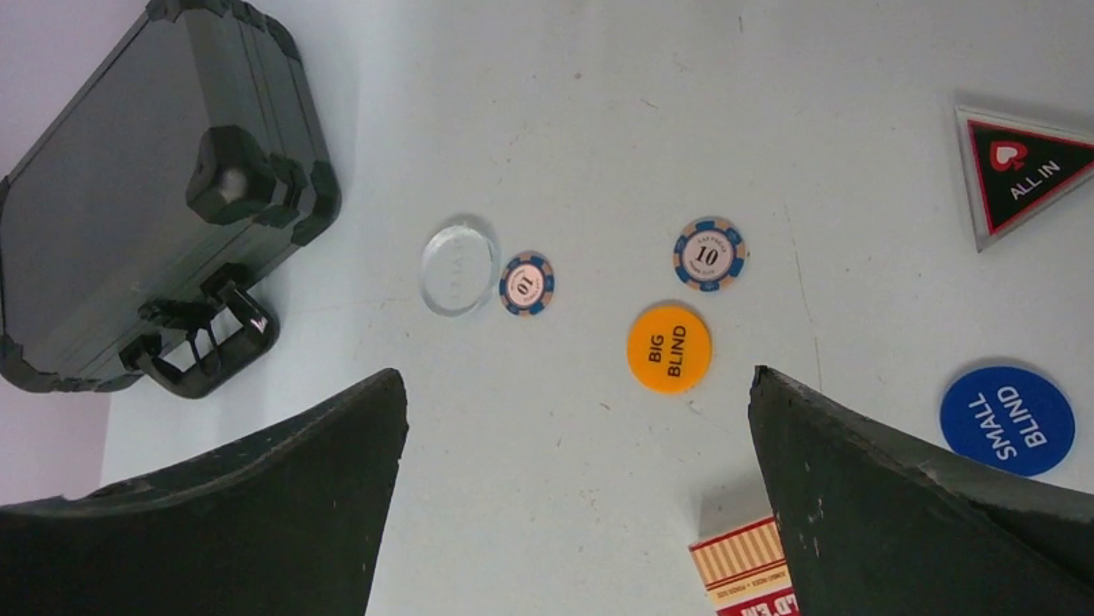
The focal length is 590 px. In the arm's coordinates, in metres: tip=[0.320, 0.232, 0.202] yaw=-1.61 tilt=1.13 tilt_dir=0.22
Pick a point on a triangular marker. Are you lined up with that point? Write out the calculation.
Triangular marker: at (1029, 158)
Spot straight below the gripper: (748, 401)
Gap right in the picture ~ 0.133 m
Gap up in the picture ~ 0.104 m
Picture right, in the arm's axes = (cos(yaw), sin(yaw)) = (cos(-1.61), sin(-1.61)) = (-0.039, -0.999)
Picture up, in the arm's axes = (-sin(yaw), cos(yaw)) = (0.999, -0.039)
Move = gap right * picture right + gap up * picture up = 0.133 * (-0.039, -0.999) + 0.104 * (0.999, -0.039) = (0.099, -0.137) m
Target = tip + move = (0.320, 0.232) + (0.099, -0.137) = (0.419, 0.095) m
Distance to move = sqrt(0.099**2 + (-0.137)**2) = 0.169 m
Lined up (within 0.02 m)? 0.169 >= 0.02, so no
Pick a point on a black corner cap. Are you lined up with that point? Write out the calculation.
Black corner cap: at (235, 179)
Spot straight below the gripper: (748, 401)
Gap right in the picture ~ -0.305 m
Gap up in the picture ~ 0.149 m
Picture right, in the arm's axes = (cos(yaw), sin(yaw)) = (cos(-1.61), sin(-1.61)) = (-0.039, -0.999)
Picture up, in the arm's axes = (-sin(yaw), cos(yaw)) = (0.999, -0.039)
Move = gap right * picture right + gap up * picture up = -0.305 * (-0.039, -0.999) + 0.149 * (0.999, -0.039) = (0.161, 0.299) m
Target = tip + move = (0.320, 0.232) + (0.161, 0.299) = (0.481, 0.531) m
Distance to move = sqrt(0.161**2 + 0.299**2) = 0.340 m
Lined up (within 0.02 m)? 0.340 >= 0.02, so no
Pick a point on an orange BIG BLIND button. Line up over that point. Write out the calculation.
Orange BIG BLIND button: at (668, 346)
Spot straight below the gripper: (748, 401)
Gap right in the picture ~ -0.042 m
Gap up in the picture ~ 0.031 m
Picture right, in the arm's axes = (cos(yaw), sin(yaw)) = (cos(-1.61), sin(-1.61)) = (-0.039, -0.999)
Picture up, in the arm's axes = (-sin(yaw), cos(yaw)) = (0.999, -0.039)
Move = gap right * picture right + gap up * picture up = -0.042 * (-0.039, -0.999) + 0.031 * (0.999, -0.039) = (0.033, 0.041) m
Target = tip + move = (0.320, 0.232) + (0.033, 0.041) = (0.353, 0.273) m
Distance to move = sqrt(0.033**2 + 0.041**2) = 0.053 m
Lined up to begin with (within 0.02 m)? 0.053 >= 0.02, so no
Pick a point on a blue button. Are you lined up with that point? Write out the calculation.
Blue button: at (1008, 420)
Spot straight below the gripper: (748, 401)
Gap right in the picture ~ 0.114 m
Gap up in the picture ~ -0.011 m
Picture right, in the arm's axes = (cos(yaw), sin(yaw)) = (cos(-1.61), sin(-1.61)) = (-0.039, -0.999)
Picture up, in the arm's axes = (-sin(yaw), cos(yaw)) = (0.999, -0.039)
Move = gap right * picture right + gap up * picture up = 0.114 * (-0.039, -0.999) + (-0.011) * (0.999, -0.039) = (-0.015, -0.113) m
Target = tip + move = (0.320, 0.232) + (-0.015, -0.113) = (0.305, 0.119) m
Distance to move = sqrt((-0.015)**2 + (-0.113)**2) = 0.114 m
Lined up (within 0.02 m)? 0.114 >= 0.02, so no
